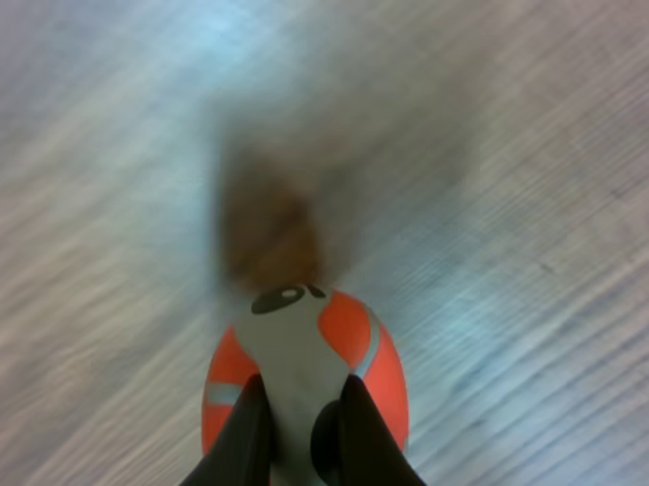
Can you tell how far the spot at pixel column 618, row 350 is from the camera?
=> I'd say 17.3 cm.
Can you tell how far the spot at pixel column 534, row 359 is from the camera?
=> I'd say 17.1 cm.
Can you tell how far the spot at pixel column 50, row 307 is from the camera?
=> I'd say 14.9 cm.
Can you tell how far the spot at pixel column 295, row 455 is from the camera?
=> I'd say 7.6 cm.
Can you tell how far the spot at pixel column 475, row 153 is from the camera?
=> I'd say 14.5 cm.
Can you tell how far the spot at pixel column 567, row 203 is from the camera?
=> I'd say 15.3 cm.
